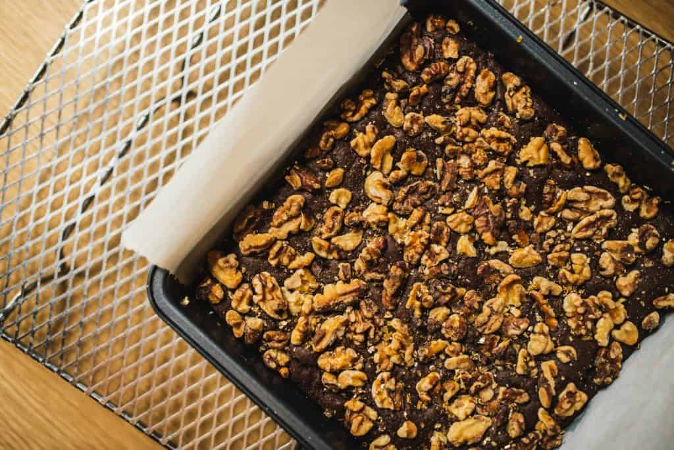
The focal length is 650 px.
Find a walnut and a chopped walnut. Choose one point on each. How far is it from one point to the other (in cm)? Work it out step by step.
Walnut: pixel (338, 295), depth ~ 34.8 cm
Chopped walnut: pixel (459, 80), depth ~ 35.4 cm
Gap across the image ~ 13.3 cm
Depth gap = 35.4 - 34.8 = 0.6 cm
Total distance = sqrt(gap across the image**2 + depth gap**2) = sqrt(13.3**2 + 0.6**2) = 13.3 cm
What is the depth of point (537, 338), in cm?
34.7
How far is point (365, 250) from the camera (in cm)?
34.9
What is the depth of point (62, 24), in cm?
39.4
